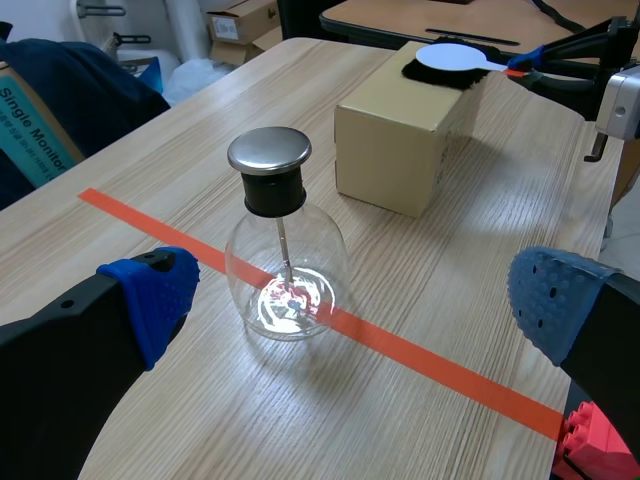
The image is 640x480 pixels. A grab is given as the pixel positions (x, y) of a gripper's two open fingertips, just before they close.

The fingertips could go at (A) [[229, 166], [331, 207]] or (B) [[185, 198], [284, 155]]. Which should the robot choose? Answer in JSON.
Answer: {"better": "A", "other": "slips"}

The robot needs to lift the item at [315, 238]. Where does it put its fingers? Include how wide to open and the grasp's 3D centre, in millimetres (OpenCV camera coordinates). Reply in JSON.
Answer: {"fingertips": [[226, 210], [332, 182]], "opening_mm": 68, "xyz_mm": [-27, -32, 246]}

